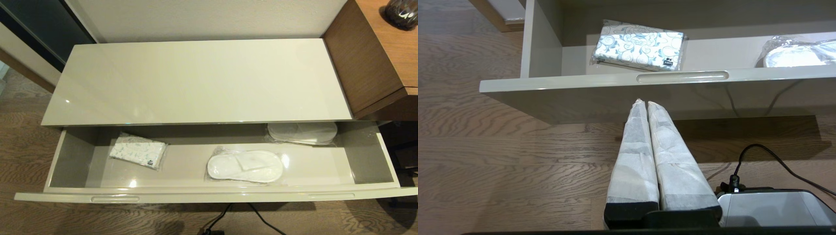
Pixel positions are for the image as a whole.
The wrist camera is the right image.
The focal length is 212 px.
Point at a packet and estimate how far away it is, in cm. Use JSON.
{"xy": [640, 45], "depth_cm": 49.2}
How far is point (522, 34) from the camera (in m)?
1.011
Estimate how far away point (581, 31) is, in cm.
54.7
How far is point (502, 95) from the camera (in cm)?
31.5
